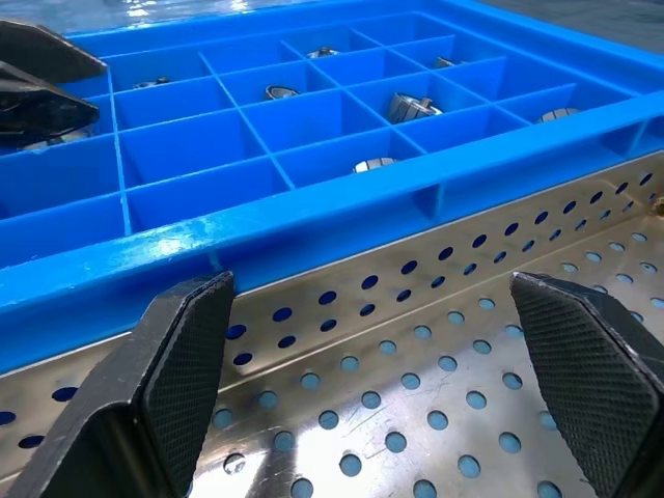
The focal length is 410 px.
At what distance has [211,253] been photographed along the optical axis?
0.105m

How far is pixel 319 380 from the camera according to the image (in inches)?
5.30

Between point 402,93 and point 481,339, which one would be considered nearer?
point 481,339

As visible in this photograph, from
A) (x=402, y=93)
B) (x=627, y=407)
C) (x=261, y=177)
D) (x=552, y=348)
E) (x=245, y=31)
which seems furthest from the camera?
(x=245, y=31)

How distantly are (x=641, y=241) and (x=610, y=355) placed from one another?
0.146 m

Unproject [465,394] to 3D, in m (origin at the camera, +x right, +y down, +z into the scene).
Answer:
(0.045, 0.046, 0.130)

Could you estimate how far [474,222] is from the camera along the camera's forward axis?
0.445ft

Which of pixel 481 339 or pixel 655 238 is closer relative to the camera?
pixel 481 339

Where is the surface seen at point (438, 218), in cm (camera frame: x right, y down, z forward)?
(3.6, -1.0, 13.0)

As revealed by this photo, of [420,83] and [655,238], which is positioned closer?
[655,238]

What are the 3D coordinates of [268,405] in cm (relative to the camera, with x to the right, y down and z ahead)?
(-1.8, 4.9, 12.9)

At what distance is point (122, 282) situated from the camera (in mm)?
101

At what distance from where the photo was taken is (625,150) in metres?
0.156

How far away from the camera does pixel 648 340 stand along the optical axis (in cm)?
6.7

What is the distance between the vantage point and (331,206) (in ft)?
0.338

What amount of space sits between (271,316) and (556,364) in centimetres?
7.4

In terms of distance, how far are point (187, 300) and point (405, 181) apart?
65mm

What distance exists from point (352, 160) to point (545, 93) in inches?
4.17

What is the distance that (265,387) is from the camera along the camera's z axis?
133mm

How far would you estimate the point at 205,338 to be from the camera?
0.080 metres

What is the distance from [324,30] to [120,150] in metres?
0.184

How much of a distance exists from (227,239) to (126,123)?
0.496 feet

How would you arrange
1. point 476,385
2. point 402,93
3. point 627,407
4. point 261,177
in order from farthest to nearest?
1. point 402,93
2. point 261,177
3. point 476,385
4. point 627,407
